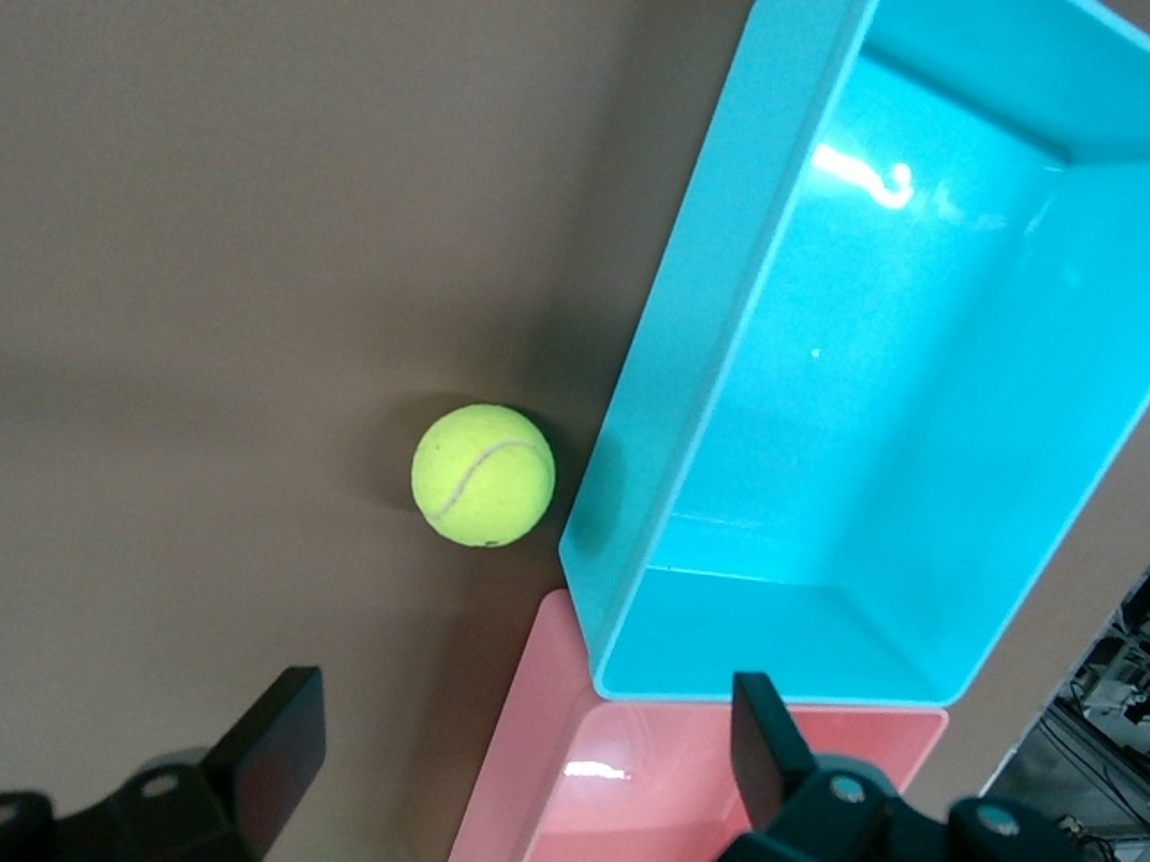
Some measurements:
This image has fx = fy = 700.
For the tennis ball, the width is 65 mm.
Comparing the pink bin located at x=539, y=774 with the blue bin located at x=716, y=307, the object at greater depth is the pink bin.
